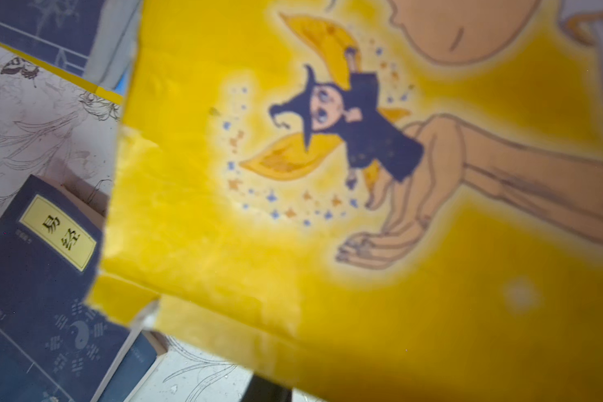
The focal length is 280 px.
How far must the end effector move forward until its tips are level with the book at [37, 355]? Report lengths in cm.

9.3 cm

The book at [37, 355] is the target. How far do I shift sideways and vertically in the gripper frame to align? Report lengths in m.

0.247 m left and 0.166 m down

